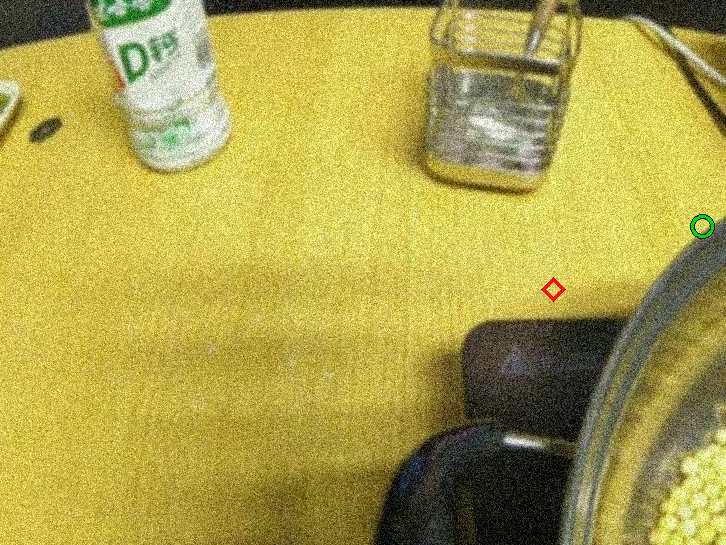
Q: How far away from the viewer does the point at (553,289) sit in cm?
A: The camera is 29.0 cm from the point at (553,289).
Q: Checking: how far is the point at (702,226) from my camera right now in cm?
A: It's about 30.7 cm away.
